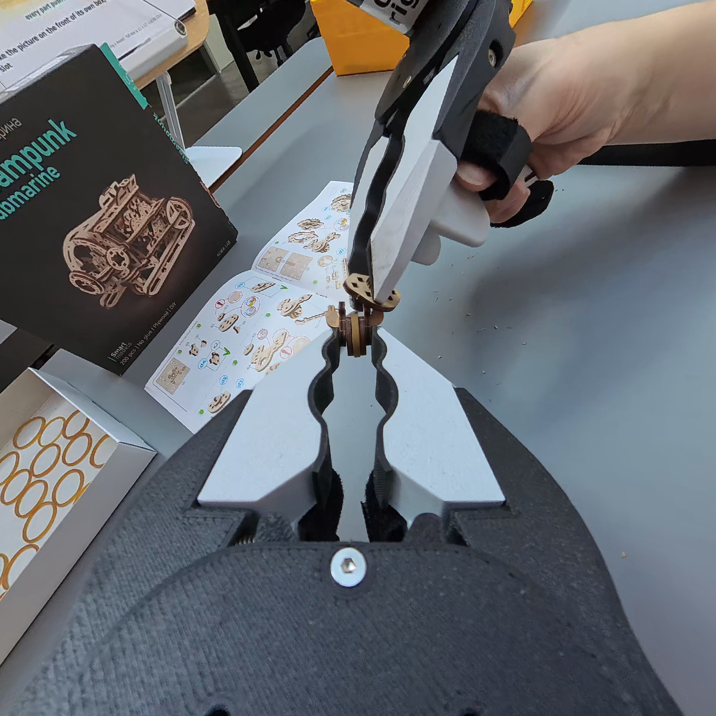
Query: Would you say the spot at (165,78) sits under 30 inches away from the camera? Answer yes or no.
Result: yes
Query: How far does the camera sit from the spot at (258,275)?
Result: approx. 12.1 inches
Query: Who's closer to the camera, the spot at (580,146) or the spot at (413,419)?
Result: the spot at (413,419)
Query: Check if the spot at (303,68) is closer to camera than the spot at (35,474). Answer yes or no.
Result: no
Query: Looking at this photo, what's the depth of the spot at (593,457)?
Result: approx. 6.3 inches
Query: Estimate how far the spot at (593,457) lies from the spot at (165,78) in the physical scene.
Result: approx. 23.3 inches
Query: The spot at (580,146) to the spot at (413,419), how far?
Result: approx. 8.1 inches
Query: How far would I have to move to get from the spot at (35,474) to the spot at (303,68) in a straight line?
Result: approx. 30.7 inches
